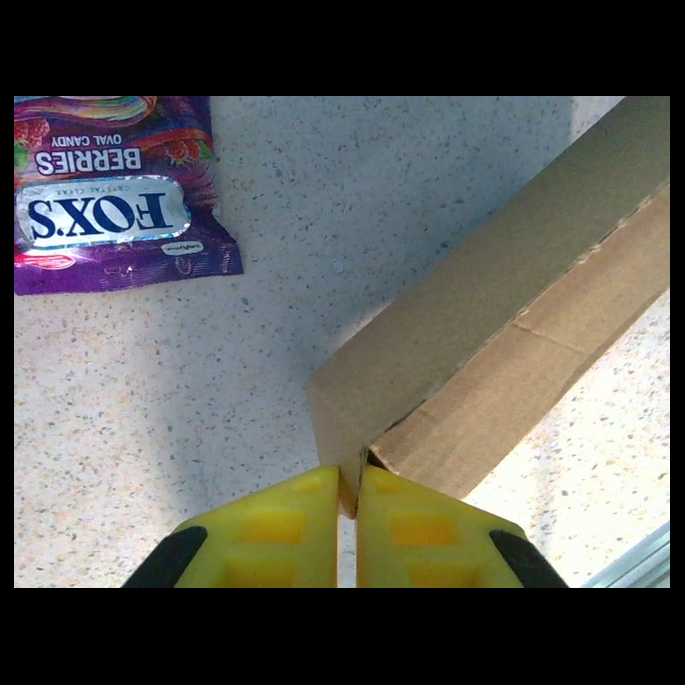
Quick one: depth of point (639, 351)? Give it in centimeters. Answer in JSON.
{"result_cm": 27.9}

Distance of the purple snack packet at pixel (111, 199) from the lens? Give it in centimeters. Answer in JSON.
{"result_cm": 21.3}

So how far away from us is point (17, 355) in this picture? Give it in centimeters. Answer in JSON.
{"result_cm": 24.7}

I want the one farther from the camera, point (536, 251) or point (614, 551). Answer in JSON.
{"result": "point (614, 551)"}

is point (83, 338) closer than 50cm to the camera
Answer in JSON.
{"result": true}

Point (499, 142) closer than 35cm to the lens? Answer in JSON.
{"result": true}

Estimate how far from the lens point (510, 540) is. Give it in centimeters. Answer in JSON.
{"result_cm": 6.0}

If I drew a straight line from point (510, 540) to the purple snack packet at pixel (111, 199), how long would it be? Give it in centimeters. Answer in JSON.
{"result_cm": 23.9}

